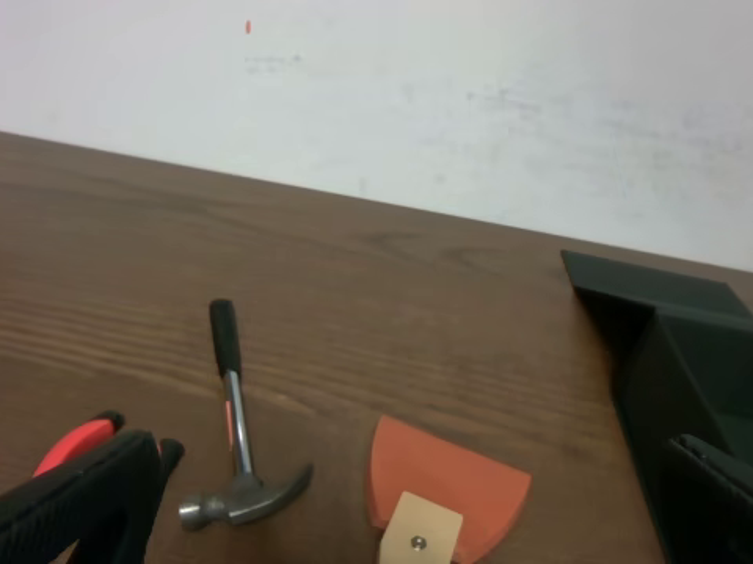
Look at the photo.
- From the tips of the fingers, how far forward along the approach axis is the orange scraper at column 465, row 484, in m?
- ~0.133 m
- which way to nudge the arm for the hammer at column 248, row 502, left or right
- Left
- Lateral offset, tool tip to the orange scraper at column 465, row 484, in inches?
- 1.2 in to the right
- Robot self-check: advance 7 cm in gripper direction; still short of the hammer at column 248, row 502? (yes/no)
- Yes
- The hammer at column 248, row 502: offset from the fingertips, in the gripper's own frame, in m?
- 0.079 m to the left; 0.133 m down; 0.104 m forward
